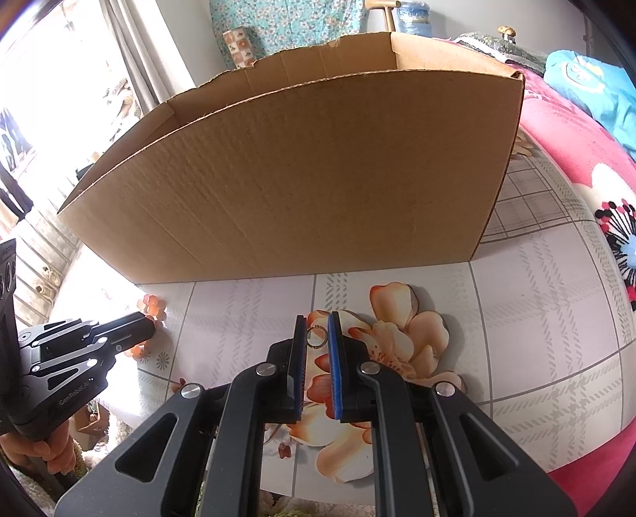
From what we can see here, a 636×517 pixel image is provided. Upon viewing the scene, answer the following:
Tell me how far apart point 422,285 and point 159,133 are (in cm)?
32.6

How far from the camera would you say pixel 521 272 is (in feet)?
0.36

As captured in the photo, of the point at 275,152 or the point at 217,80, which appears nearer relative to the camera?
the point at 275,152

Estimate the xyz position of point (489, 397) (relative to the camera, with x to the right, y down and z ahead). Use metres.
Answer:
(0.089, 0.068, 0.087)

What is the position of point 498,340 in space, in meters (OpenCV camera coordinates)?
(0.099, 0.042, 0.100)

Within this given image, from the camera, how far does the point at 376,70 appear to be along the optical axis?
0.20 m

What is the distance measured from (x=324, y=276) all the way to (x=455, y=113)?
0.388 ft

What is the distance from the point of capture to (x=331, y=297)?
145 mm

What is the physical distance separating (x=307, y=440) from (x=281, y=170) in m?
0.13

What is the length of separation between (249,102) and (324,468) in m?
0.16

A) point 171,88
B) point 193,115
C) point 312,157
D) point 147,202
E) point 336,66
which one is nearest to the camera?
point 312,157

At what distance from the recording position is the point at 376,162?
8.1cm

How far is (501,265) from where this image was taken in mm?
120

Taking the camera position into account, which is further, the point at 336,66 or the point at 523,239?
the point at 336,66

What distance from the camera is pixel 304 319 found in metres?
0.11

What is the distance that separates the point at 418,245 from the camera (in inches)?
4.80

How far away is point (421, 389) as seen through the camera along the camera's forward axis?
68mm

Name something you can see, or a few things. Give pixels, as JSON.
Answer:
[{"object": "pink flowered bed cover", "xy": [576, 151]}]
